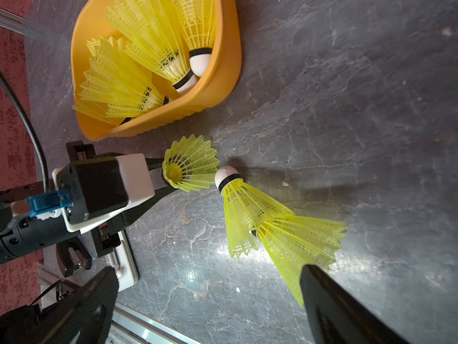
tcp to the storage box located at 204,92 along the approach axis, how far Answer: 11.6 cm
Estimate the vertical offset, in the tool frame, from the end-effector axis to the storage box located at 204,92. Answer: up 6.8 cm
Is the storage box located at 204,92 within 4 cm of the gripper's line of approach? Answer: no
